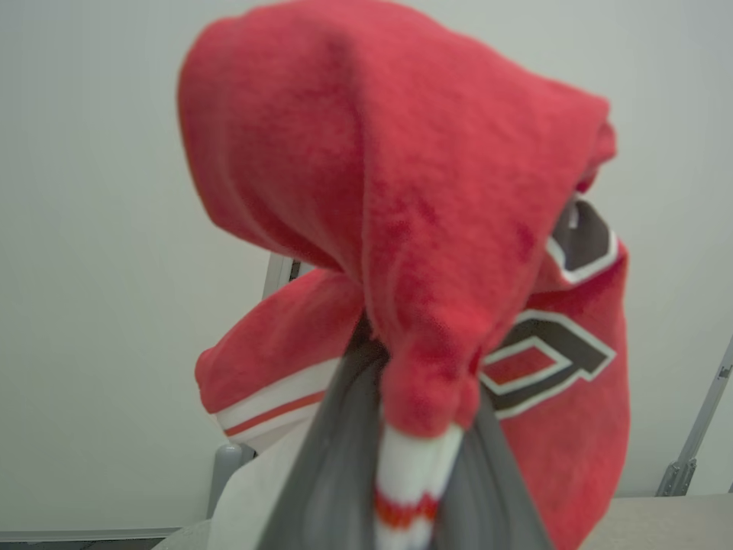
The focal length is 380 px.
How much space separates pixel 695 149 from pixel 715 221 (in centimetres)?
19.1

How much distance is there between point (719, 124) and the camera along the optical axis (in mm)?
672

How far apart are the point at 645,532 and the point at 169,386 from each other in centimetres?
67.9

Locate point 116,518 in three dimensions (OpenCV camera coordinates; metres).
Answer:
(-0.387, 0.377, 0.601)

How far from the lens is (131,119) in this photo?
0.47 m

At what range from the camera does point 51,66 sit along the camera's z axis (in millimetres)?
443

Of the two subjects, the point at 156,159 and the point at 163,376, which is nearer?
the point at 156,159

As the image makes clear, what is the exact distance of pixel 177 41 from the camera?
46.6 centimetres

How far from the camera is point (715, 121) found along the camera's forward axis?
667 mm

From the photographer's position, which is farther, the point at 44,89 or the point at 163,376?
the point at 163,376

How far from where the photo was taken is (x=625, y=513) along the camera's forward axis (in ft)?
1.53

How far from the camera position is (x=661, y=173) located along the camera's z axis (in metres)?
0.67

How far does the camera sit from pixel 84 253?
1.641 feet

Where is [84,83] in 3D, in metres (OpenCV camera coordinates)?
(-0.327, -0.223, 0.454)

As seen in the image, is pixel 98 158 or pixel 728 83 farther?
pixel 728 83

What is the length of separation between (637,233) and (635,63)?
1.041 ft

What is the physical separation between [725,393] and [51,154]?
135.0cm

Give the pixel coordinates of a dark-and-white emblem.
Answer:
(588, 241)
